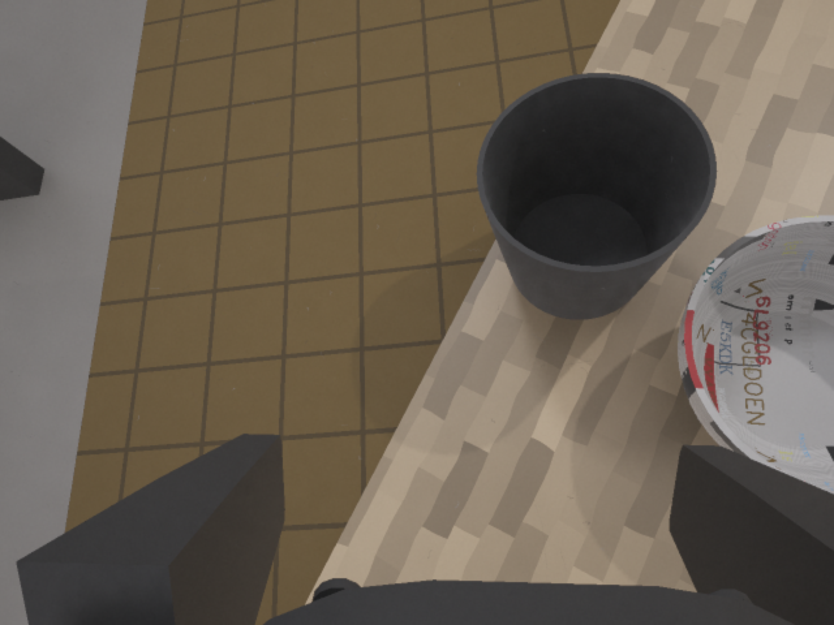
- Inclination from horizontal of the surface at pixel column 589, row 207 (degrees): 0
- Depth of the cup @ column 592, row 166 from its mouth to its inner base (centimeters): 6.7
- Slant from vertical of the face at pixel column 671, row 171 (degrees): 7
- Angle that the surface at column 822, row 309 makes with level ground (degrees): 41
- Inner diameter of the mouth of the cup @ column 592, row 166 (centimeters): 7.4
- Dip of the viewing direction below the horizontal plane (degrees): 68
